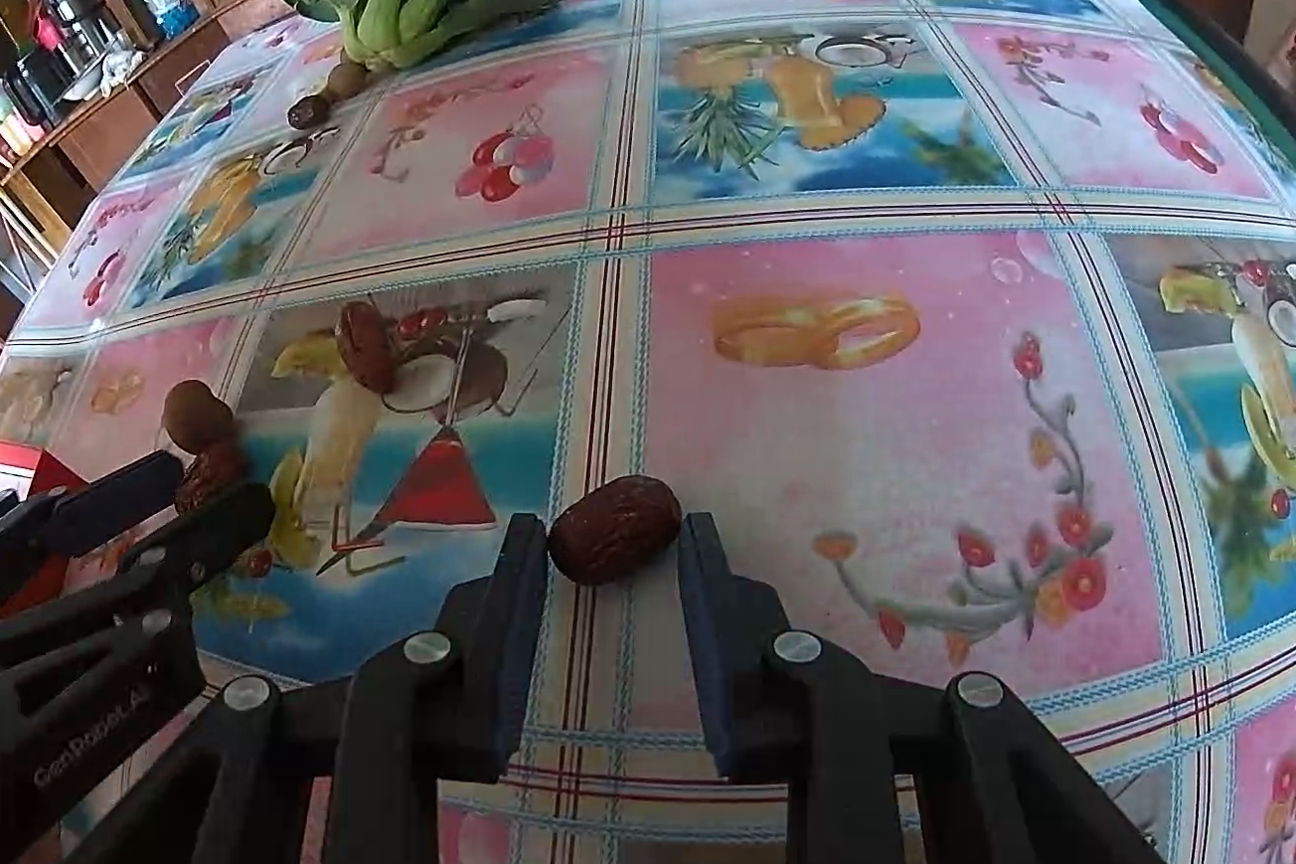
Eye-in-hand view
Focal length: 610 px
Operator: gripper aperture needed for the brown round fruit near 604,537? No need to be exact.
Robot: 2 cm
